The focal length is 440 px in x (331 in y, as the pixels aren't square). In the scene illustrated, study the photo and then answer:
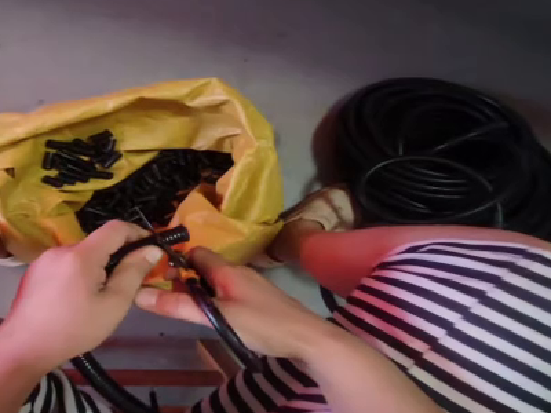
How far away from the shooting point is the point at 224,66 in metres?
0.831

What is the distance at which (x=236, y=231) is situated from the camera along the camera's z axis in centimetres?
55.8

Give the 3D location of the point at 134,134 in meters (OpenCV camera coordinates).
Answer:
(-0.216, -0.148, 0.651)

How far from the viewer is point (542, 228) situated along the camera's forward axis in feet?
2.863

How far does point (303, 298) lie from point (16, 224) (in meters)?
0.529

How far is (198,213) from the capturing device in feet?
1.859

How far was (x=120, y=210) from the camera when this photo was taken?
26.16 inches

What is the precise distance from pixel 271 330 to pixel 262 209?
0.392 m

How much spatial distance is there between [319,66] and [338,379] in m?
0.782

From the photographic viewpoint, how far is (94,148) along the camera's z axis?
64.4 cm

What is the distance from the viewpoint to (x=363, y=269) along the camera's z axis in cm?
47.9

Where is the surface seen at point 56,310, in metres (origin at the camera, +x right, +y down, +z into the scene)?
(-0.124, 0.079, 0.228)

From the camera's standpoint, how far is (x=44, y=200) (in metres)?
0.573

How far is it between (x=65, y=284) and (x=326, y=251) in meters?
0.350

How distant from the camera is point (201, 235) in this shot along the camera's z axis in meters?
0.558

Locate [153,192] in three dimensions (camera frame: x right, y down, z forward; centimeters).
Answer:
(-19.5, -3.2, 68.8)

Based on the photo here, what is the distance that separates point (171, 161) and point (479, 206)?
47.6 centimetres
